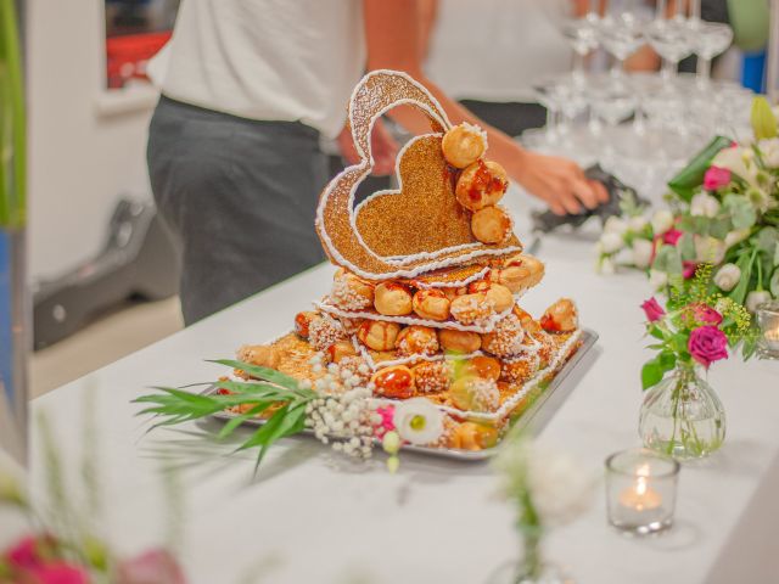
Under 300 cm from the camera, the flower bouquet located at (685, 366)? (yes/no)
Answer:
Yes
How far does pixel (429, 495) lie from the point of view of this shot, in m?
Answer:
1.831 m
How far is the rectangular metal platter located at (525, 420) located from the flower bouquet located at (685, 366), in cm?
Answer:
18.3 cm
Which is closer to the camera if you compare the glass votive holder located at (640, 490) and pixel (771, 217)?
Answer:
The glass votive holder located at (640, 490)
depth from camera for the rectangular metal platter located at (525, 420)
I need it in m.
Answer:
1.974 m
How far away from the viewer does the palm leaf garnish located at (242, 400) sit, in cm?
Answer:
193.9 cm
